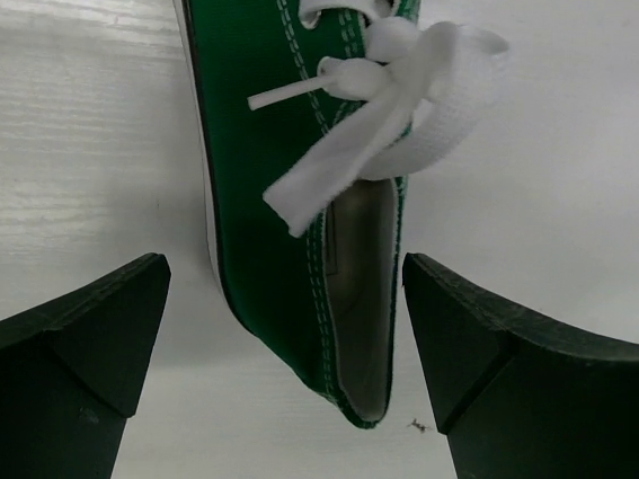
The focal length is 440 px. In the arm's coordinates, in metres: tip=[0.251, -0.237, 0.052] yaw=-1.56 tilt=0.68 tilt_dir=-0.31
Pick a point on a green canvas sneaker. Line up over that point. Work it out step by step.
Green canvas sneaker: pixel (314, 67)
Going straight down, the gripper lands at: (263, 229)
Error right in the picture ≈ 0.004 m
Error up in the picture ≈ 0.061 m
Picture right, in the arm's axes = (cos(yaw), sin(yaw)) = (cos(-1.56), sin(-1.56)) = (0.011, -1.000)
Picture up, in the arm's axes = (-sin(yaw), cos(yaw)) = (1.000, 0.011)
Move = error right · picture right + error up · picture up = 0.004 · (0.011, -1.000) + 0.061 · (1.000, 0.011) = (0.061, -0.003) m
Goal = tip + move = (0.251, -0.237) + (0.061, -0.003) = (0.312, -0.240) m
Length of the move = √(0.061² + (-0.003)²) = 0.061 m
Already lined up (within 0.02 m)? 0.061 ≥ 0.02, so no
